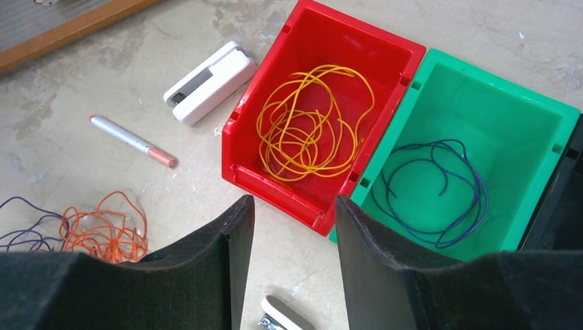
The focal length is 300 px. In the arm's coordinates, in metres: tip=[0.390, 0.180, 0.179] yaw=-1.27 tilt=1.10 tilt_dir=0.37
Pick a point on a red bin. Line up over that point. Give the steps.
Red bin: at (370, 58)
Spot straight below the gripper: (314, 213)
Offset right in the picture ≈ 0.056 m
Offset up in the picture ≈ 0.139 m
Picture right, in the arm's axes = (cos(yaw), sin(yaw)) = (cos(-1.27), sin(-1.27)) = (0.296, -0.955)
Picture up, in the arm's axes = (-sin(yaw), cos(yaw)) = (0.955, 0.296)
Move = offset right * picture right + offset up * picture up = 0.056 * (0.296, -0.955) + 0.139 * (0.955, 0.296) = (0.149, -0.012) m
New position = tip + move = (0.390, 0.180) + (0.149, -0.012) = (0.539, 0.168) m
Distance to move = sqrt(0.149^2 + (-0.012)^2) = 0.149 m
Already lined up (within 0.02 m)? 0.149 >= 0.02, so no
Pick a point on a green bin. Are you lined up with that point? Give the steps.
Green bin: at (522, 117)
Spot straight below the gripper: (314, 213)
Offset right in the picture ≈ 0.175 m
Offset up in the picture ≈ 0.075 m
Picture right, in the arm's axes = (cos(yaw), sin(yaw)) = (cos(-1.27), sin(-1.27)) = (0.296, -0.955)
Picture up, in the arm's axes = (-sin(yaw), cos(yaw)) = (0.955, 0.296)
Move = offset right * picture right + offset up * picture up = 0.175 * (0.296, -0.955) + 0.075 * (0.955, 0.296) = (0.123, -0.145) m
New position = tip + move = (0.390, 0.180) + (0.123, -0.145) = (0.513, 0.035) m
Distance to move = sqrt(0.123^2 + (-0.145)^2) = 0.190 m
Lined up (within 0.02 m)? 0.190 >= 0.02, so no
